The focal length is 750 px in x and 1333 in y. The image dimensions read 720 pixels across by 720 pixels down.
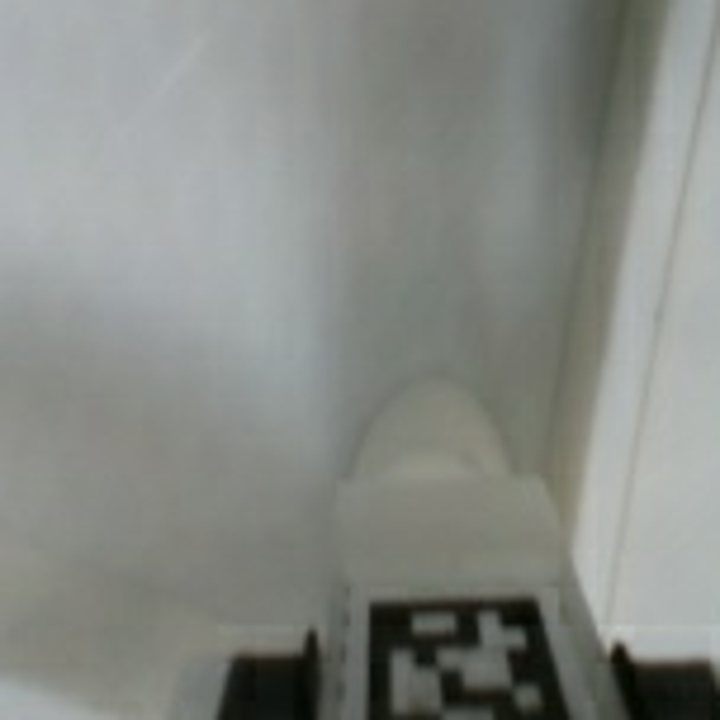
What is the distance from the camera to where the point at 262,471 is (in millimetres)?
147

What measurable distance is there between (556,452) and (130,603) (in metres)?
0.082

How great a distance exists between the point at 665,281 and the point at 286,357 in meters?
0.069

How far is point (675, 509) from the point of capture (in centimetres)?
11.2

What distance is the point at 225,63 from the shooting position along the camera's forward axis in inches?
5.37

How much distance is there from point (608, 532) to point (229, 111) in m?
0.078

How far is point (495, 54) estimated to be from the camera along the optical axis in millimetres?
131

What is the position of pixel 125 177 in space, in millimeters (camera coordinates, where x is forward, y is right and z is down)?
(141, -43, -19)

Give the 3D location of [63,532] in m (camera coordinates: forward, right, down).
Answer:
(0.152, -0.058, 0.019)

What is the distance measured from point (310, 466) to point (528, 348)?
1.72 inches

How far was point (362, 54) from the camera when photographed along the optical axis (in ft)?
0.439

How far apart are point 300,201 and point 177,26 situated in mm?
28

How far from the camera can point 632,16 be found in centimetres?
12.2

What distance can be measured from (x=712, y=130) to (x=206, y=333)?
0.090m

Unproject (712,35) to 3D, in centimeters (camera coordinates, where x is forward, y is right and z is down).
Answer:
(10.2, 5.0, -2.6)

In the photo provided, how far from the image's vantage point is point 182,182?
140mm

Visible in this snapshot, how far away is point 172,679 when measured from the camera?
5.35 inches

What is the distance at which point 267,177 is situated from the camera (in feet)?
0.454
